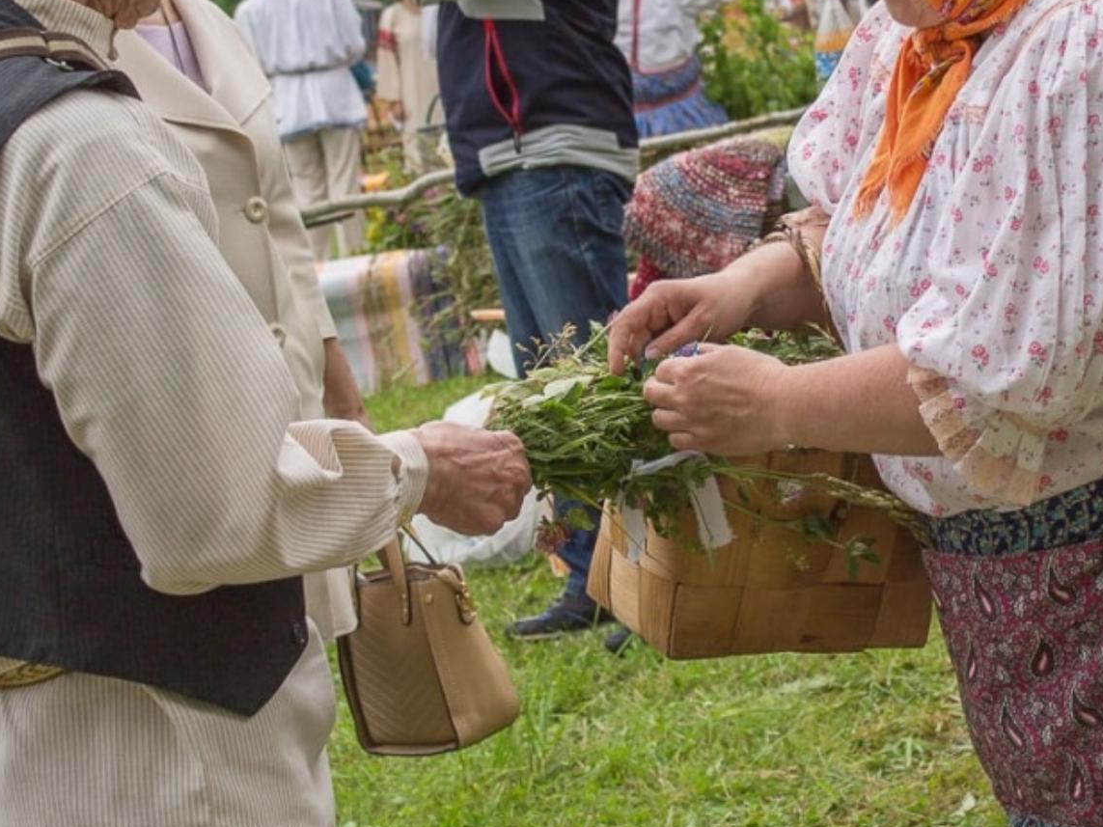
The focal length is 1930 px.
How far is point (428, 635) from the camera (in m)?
2.711
